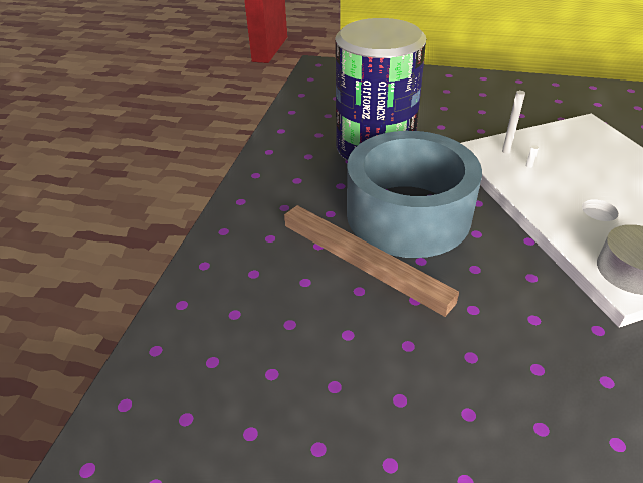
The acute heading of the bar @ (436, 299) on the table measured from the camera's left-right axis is 41 degrees.
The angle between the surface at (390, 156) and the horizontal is 90 degrees.
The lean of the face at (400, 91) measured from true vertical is 0 degrees.
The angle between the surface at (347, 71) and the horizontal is 90 degrees.
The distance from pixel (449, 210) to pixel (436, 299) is 2.5 inches.
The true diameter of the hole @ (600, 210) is 1.0 inches.
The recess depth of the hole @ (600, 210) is 0.3 inches.
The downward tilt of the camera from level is 43 degrees.
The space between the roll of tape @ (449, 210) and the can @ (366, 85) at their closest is 0.5 inches.
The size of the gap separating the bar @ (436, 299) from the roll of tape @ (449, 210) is 0.3 inches.
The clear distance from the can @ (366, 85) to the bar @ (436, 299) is 3.3 inches.
